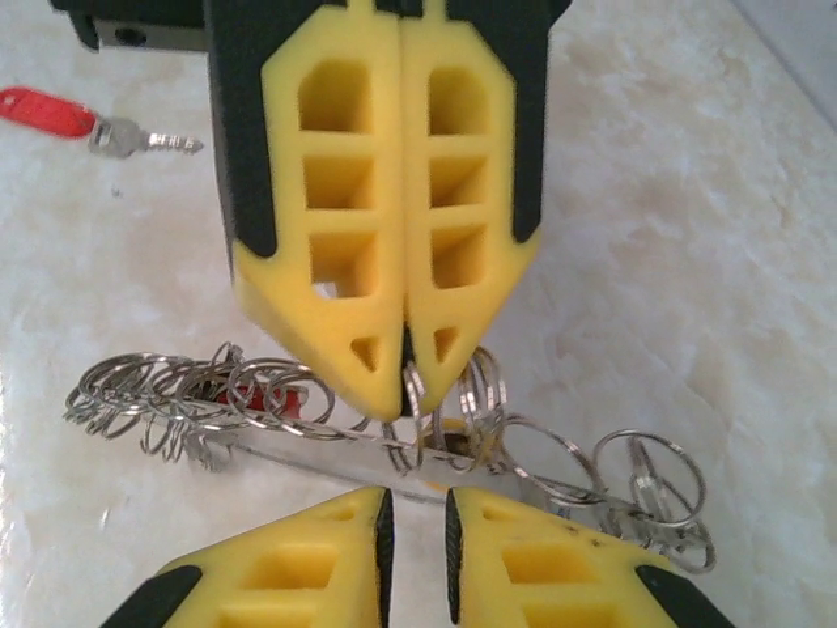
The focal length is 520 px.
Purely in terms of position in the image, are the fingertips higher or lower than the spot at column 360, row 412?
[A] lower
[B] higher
[A] lower
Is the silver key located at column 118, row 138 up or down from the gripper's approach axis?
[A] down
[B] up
[B] up
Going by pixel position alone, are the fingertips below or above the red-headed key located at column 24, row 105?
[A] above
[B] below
[B] below
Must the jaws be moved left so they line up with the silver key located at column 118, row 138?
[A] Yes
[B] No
[A] Yes
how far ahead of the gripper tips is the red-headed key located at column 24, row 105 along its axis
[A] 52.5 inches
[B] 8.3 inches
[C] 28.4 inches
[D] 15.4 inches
[B] 8.3 inches
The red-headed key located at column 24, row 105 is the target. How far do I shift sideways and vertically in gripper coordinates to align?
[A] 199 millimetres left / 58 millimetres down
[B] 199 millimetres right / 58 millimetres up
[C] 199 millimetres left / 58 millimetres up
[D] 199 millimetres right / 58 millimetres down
[C] 199 millimetres left / 58 millimetres up
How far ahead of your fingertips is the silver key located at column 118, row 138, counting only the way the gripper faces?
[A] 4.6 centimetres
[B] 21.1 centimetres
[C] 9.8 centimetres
[B] 21.1 centimetres
